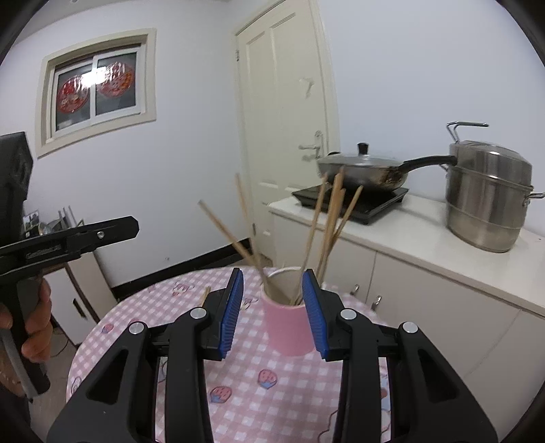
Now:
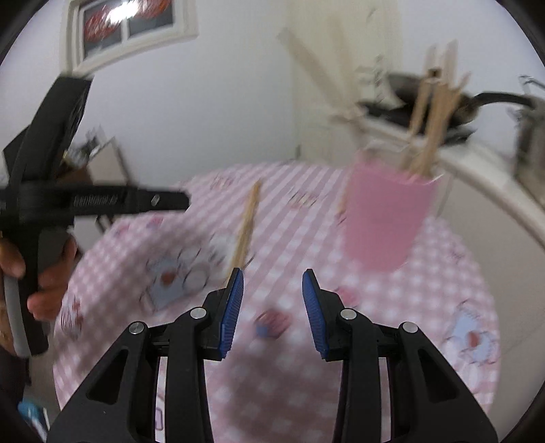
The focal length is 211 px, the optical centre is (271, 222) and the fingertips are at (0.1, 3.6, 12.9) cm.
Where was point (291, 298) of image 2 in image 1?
[231, 379]
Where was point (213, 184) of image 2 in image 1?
[174, 290]
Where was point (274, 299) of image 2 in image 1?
[220, 380]
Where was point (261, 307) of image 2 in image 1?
[212, 385]
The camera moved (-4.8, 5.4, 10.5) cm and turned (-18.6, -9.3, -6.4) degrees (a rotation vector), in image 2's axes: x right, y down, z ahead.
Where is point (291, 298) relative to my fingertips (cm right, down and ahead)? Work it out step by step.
Match in image 1: (231, 379)
Lens distortion: too large to triangulate
Depth by eye ≈ 17.9 cm
Right of the camera ≈ 1.7 cm
Down from the camera ≈ 6.8 cm
Offset = (right, down, depth) − fingertips = (1.7, 6.8, 17.9) − (0.1, 3.6, 12.9) = (1.6, 3.2, 5.0) cm
Would closing now pinch that exact spot? no
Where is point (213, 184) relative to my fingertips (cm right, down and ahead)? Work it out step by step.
Match in image 1: (174, 290)
Lens distortion: too large to triangulate
Depth by eye ≈ 35.6 cm
Right of the camera ≈ -10.2 cm
Down from the camera ≈ -6.7 cm
Offset = (right, down, depth) − fingertips = (-10.2, -6.7, 35.6) − (0.1, 3.6, 12.9) = (-10.3, -10.3, 22.7) cm
Would closing now pinch that exact spot? no
